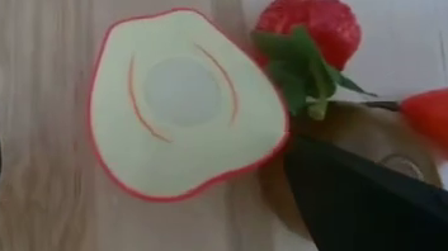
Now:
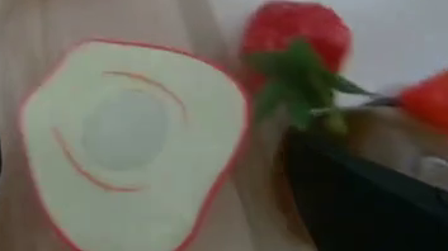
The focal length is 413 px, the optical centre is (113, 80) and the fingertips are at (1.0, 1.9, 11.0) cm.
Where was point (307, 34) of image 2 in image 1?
[316, 26]
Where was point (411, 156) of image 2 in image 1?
[384, 154]
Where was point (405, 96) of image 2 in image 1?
[408, 105]
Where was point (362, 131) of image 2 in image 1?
[345, 124]
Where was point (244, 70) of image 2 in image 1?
[254, 49]
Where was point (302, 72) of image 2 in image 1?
[305, 61]
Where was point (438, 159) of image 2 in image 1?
[408, 161]
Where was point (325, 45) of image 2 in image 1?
[332, 39]
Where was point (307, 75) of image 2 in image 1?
[309, 64]
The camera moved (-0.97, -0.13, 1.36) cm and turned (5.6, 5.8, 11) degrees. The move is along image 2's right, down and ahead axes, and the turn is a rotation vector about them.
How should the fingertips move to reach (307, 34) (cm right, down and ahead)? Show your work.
Match in image 1: (316, 26)
Lens distortion: small
Corrected for the turn = (316, 26) rotated by (-5.6, -5.8, -11) degrees = (255, 36)
Parallax in x = 255 - 307 = -52 px
Pixels from centre = 255 - 113 = 142 px
Depth = (focal length · move right - pixels from centre · move ahead) / parallax = (413 · (-0.97) - 142 · 1.36) / (-52) = (-400.61 - 193.12) / (-52) = -593.73 / (-52) = 11.4 cm
Right of the camera = (x - centre x) · depth / focal length = (307 - 113) · 11.4 / 413 = 5.4 cm
Down from the camera = (y - centre y) · depth / focal length = (34 - 80) · 11.4 / 413 = -1.3 cm
From the fingertips = (right, down, depth) - fingertips = (5.4, -1.3, 11.4) - (1.0, 1.9, 11.0) = (4.4, -3.2, 0.4) cm
Between the fingers? no
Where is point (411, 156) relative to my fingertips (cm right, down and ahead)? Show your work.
Match in image 1: (384, 154)
Lens distortion: small
Corrected for the turn = (384, 154) rotated by (-5.6, -5.8, -11) degrees = (344, 143)
Parallax in x = 344 - 411 = -67 px
Pixels from centre = 344 - 113 = 231 px
Depth = (focal length · move right - pixels from centre · move ahead) / parallax = (413 · (-0.97) - 231 · 1.36) / (-67) = (-400.61 - 314.16) / (-67) = -714.77 / (-67) = 10.7 cm
Right of the camera ≈ 7.9 cm
Down from the camera ≈ 2.0 cm
From the fingertips = (right, down, depth) - fingertips = (7.9, 2.0, 10.7) - (1.0, 1.9, 11.0) = (6.9, 0.1, -0.3) cm
Between the fingers? no
